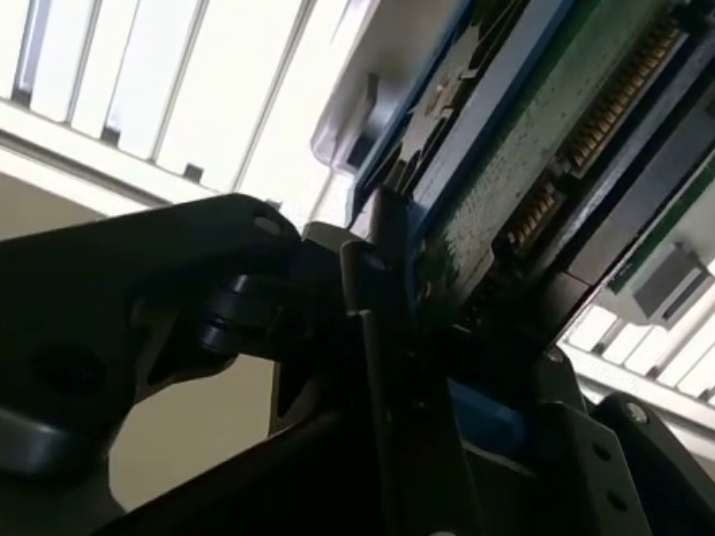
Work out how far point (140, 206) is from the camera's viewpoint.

12.8 in

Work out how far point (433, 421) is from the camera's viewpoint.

3.1 in

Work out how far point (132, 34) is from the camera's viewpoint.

11.2 in

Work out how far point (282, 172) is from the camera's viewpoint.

12.3 in

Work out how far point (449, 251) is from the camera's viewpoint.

4.7 in

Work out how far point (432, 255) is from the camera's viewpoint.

4.9 in

